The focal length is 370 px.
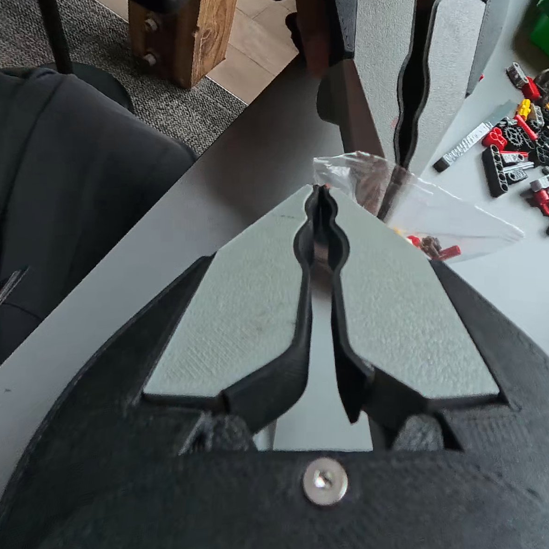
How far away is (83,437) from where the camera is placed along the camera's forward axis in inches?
2.63

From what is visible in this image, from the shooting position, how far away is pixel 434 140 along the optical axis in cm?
14.1

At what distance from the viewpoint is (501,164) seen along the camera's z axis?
0.240 m

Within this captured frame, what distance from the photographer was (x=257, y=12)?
119.0 cm

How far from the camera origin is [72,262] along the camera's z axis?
0.918 ft

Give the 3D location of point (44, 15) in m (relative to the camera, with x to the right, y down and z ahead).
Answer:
(-0.404, -0.468, 0.672)

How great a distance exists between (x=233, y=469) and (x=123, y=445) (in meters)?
0.019

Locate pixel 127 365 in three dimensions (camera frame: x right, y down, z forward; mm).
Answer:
(-26, 16, 76)

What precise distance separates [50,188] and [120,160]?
0.055 metres

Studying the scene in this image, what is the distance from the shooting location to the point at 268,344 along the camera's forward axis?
0.077 m

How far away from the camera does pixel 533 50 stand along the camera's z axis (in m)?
0.317

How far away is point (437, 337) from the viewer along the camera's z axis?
73 millimetres

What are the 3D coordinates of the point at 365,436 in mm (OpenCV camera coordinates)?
(40, 67, 164)

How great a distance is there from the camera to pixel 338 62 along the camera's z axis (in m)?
0.126
